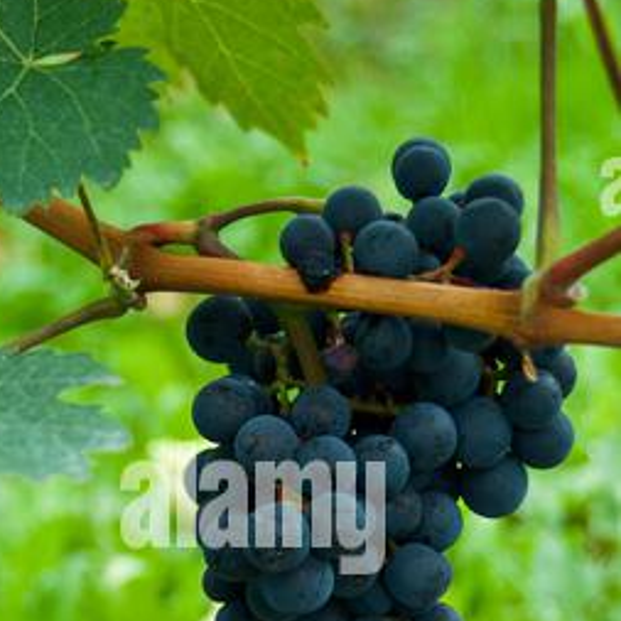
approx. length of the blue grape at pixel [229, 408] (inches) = 0.6
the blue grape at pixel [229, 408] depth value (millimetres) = 551
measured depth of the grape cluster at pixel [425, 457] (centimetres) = 54.3
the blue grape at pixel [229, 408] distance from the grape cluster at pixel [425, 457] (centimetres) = 4.4
